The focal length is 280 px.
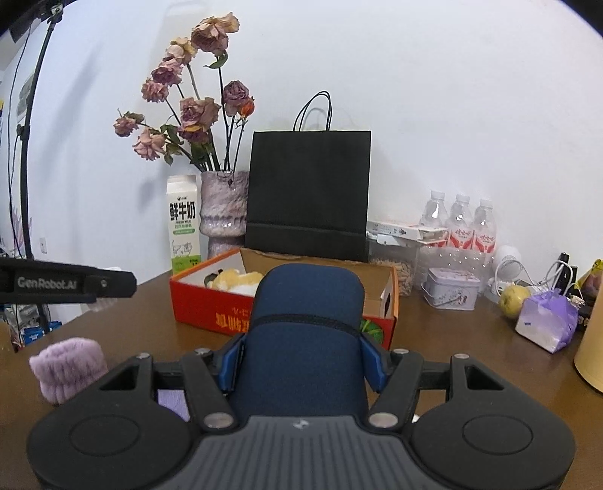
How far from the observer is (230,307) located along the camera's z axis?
36.5 centimetres

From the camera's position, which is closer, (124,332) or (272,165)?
(124,332)

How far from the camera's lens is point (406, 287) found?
548 millimetres

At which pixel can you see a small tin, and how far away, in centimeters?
[450,288], 48.6 centimeters

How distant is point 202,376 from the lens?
76mm

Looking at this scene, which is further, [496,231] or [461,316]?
[496,231]

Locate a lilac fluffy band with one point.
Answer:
[68, 368]

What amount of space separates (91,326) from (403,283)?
591 millimetres

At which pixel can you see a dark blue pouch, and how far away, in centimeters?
(305, 336), 12.3 centimeters

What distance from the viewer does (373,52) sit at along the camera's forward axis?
19.82 inches

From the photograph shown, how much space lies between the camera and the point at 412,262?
1.749 feet

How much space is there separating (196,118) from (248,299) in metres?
0.369

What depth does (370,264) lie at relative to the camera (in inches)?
20.38

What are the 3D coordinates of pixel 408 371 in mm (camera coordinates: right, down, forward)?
(33, 31, 79)

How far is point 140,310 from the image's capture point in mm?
436

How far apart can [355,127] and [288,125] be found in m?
0.160

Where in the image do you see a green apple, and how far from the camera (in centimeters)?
(514, 300), 41.7 centimeters

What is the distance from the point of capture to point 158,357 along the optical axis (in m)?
0.319

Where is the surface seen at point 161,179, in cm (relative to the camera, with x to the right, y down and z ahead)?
(-42.3, -27.7, 73.8)

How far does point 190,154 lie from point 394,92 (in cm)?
49.3

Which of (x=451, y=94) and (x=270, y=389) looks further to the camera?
(x=451, y=94)
